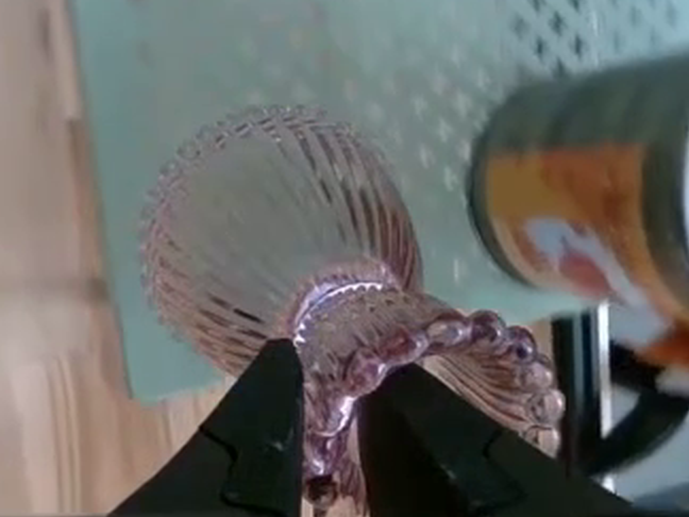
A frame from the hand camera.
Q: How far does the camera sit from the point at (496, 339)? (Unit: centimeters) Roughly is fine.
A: Roughly 11 cm
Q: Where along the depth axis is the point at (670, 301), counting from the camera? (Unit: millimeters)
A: Roughly 184 mm
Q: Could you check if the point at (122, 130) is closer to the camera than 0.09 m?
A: No
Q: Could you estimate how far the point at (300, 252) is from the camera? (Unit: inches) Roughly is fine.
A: Roughly 5 in
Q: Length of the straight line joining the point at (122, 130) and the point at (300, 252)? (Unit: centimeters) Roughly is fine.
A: Roughly 9 cm
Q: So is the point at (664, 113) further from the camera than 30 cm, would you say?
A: No
